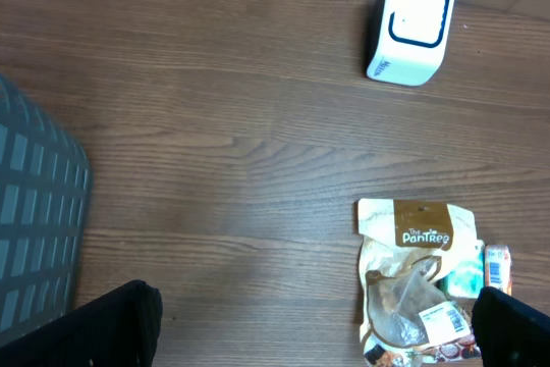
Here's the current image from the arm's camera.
**Question:** Question for the scene: gripper goes 30 centimetres ahead in its facing direction — is the barcode label at (455, 317) still beyond it? Write 1 for yes and 0 for no.
**Answer:** 0

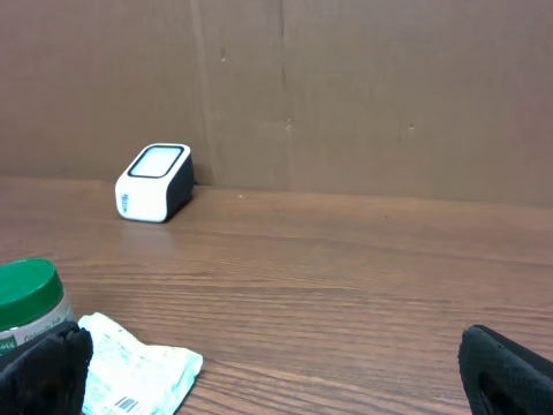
**Question:** Question for the scene: gripper goes 23 centimetres ahead in its facing direction — is the green lid still beyond it? Write 1 for yes and 0 for no.
**Answer:** 0

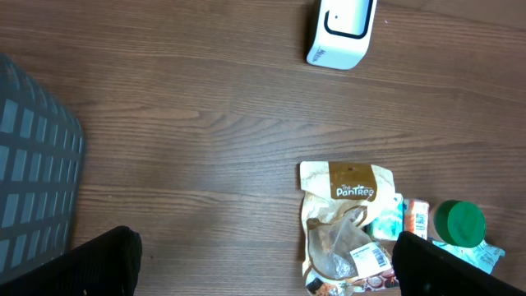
**Question:** Question for the scene: gripper goes 27 centimetres ahead in its facing direction — is the grey basket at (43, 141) still beyond it? Write 1 for yes and 0 for no.
**Answer:** 0

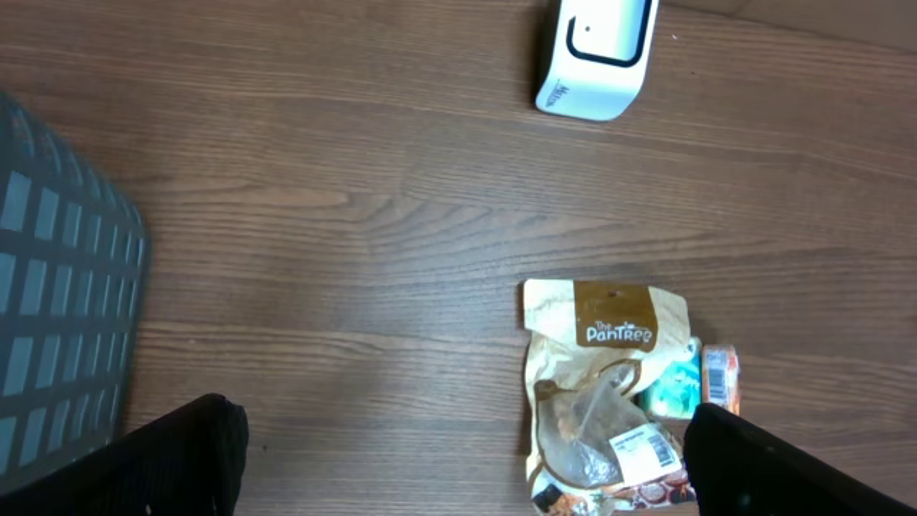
**Question:** Question for the scene: gripper goes 10 centimetres ahead in its facing direction — is the teal packet still beyond it? Write 1 for yes and 0 for no.
**Answer:** 1

